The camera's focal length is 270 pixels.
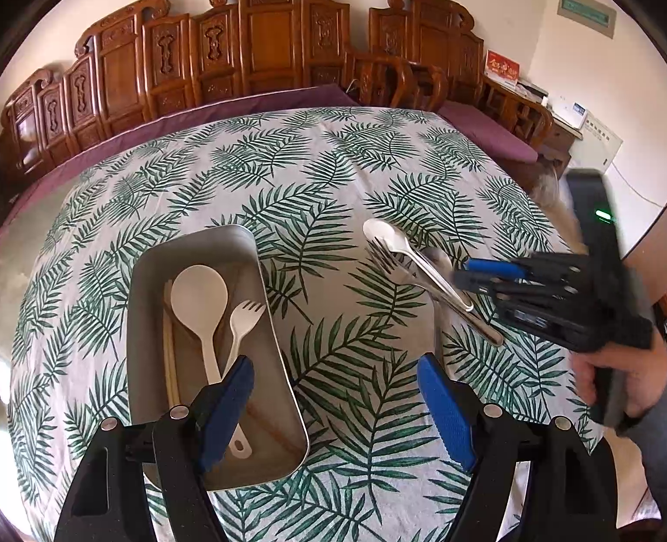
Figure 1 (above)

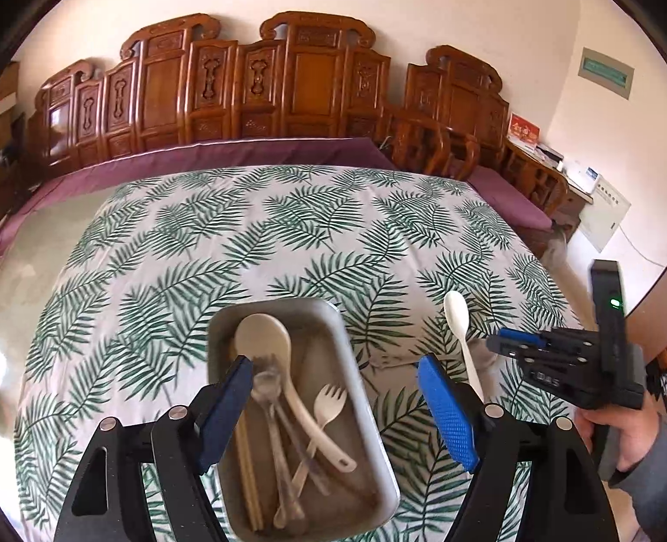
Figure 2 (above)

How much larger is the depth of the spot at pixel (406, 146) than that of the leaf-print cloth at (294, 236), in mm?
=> 509
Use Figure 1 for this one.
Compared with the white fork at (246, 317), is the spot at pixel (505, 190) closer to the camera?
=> no
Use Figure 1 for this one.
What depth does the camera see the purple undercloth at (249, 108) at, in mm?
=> 829
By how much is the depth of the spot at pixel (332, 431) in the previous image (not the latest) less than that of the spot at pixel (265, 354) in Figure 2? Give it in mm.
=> 57
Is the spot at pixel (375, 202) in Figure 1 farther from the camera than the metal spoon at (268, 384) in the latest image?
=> yes
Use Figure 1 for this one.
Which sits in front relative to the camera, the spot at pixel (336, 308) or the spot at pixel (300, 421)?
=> spot at pixel (300, 421)
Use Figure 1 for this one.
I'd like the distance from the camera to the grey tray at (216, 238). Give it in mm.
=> 232
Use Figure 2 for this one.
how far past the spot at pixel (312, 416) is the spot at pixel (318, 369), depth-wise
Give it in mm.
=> 35
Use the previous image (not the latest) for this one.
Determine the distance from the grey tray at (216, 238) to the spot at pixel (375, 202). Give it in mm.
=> 210
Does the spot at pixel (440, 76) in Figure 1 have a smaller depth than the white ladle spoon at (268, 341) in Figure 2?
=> no
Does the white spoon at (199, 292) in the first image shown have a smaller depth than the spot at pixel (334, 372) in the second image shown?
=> yes
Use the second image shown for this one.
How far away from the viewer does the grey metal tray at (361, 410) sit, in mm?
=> 201
